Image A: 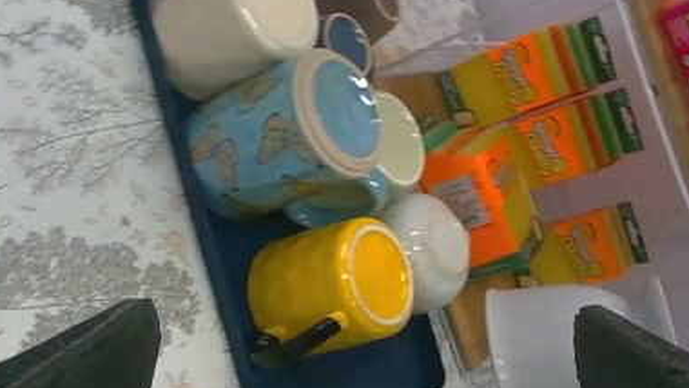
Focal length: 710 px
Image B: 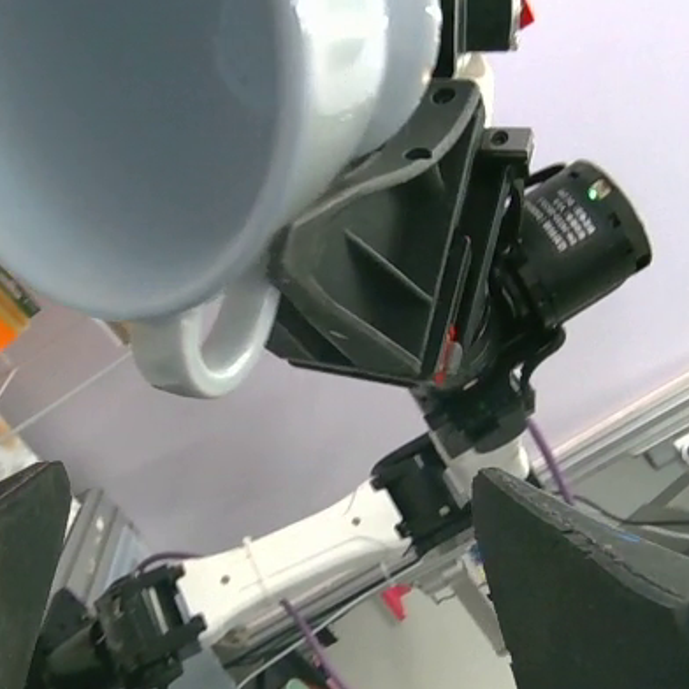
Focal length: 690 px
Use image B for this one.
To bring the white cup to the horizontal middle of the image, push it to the right.
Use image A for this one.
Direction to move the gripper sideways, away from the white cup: left.
